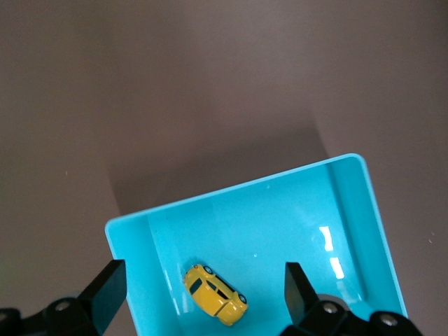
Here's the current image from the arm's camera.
(1) The yellow beetle car at (215,295) — how wide is it in reality?
Solution: 5.0 cm
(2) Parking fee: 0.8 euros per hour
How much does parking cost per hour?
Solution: 0.8 euros
(3) Distance of the turquoise bin at (280,224) from the lens?
Solution: 41.9 cm
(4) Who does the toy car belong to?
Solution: The photo can't tell me who owns it.
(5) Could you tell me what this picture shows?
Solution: A small yellow toy car lies in a bright blue plastic bin on a brown surface, with two black gripper fingers reaching in from the bottom edge.
(6) How long do you think the yellow beetle car at (215,295) is?
Solution: 10.5 cm
